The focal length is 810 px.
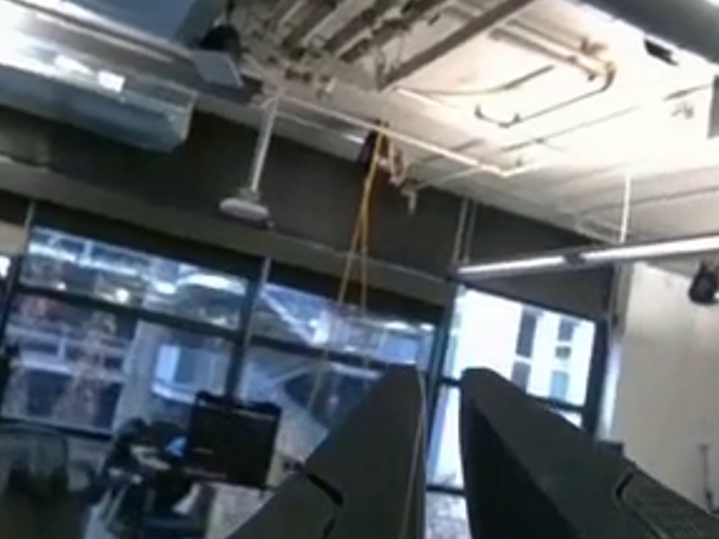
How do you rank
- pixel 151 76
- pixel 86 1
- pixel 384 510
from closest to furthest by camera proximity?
pixel 384 510 → pixel 86 1 → pixel 151 76

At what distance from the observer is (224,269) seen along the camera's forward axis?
4823 mm

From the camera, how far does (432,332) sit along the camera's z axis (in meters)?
5.100

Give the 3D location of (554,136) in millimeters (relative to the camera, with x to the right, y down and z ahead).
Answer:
(962, -653, 3982)

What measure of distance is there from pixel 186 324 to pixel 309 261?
0.800 meters

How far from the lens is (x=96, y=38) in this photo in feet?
12.422

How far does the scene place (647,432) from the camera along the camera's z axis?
4.498 meters

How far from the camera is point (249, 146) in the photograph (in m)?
4.874

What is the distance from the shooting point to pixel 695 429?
4485mm

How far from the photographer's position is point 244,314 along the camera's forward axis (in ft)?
15.826

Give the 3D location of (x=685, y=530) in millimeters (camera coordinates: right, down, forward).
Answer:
(26, 21, 65)

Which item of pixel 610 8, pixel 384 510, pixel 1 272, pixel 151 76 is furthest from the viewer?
pixel 1 272

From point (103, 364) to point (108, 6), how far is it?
7.207 feet

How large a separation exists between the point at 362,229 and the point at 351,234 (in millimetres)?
71

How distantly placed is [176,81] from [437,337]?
7.235 feet

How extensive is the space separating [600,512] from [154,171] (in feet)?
15.740

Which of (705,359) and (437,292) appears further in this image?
(437,292)

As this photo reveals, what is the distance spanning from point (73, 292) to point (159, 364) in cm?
61.9

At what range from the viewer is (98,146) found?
4616 millimetres

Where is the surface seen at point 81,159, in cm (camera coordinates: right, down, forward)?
(-154.4, -61.5, 458.4)

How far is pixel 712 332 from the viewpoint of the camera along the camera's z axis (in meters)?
4.583

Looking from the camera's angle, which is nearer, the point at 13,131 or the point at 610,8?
the point at 610,8

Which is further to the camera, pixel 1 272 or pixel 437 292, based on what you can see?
pixel 437 292
